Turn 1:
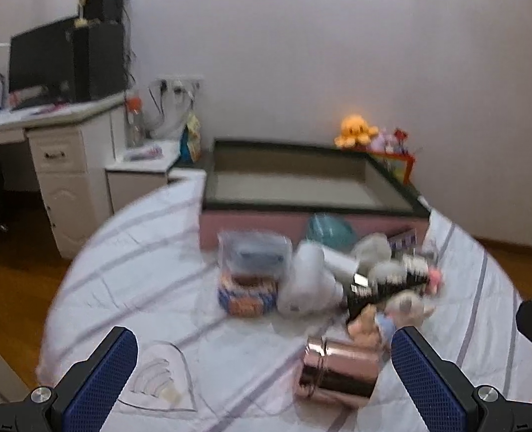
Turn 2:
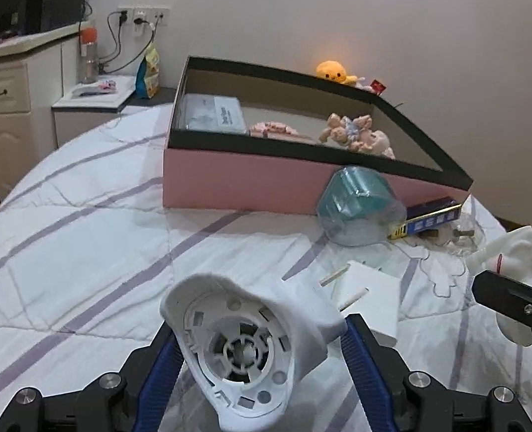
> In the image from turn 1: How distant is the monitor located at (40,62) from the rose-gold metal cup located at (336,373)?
Best guess: 184.2 cm.
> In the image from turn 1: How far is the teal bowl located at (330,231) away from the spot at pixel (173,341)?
I get 18.9 cm.
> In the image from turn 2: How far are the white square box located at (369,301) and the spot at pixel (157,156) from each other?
Around 20.5 cm, point to point.
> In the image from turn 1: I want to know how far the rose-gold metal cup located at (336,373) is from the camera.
The camera is 17.6 cm from the rose-gold metal cup located at (336,373).
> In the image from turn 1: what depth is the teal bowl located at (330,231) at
The depth is 31.5 cm.
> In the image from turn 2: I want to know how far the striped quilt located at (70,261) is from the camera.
Roughly 15.0 cm from the viewpoint.
